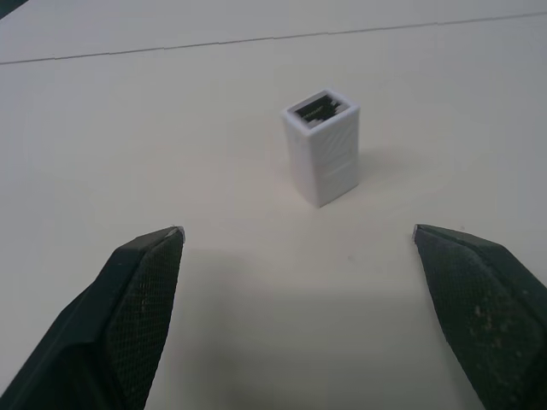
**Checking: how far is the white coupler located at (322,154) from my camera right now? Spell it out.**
One hundred seven millimetres.

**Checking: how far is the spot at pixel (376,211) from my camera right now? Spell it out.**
One hundred twenty-two millimetres.

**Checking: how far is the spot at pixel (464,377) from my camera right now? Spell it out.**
Eighty-five millimetres.

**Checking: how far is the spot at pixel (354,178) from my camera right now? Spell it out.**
One hundred twenty-five millimetres.

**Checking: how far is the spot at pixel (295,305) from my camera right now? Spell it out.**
One hundred four millimetres.

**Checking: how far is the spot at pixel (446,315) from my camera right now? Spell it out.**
Eighty-one millimetres.

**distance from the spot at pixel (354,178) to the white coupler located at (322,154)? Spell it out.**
Twenty-three millimetres.

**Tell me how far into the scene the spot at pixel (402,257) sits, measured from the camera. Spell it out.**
One hundred nine millimetres.

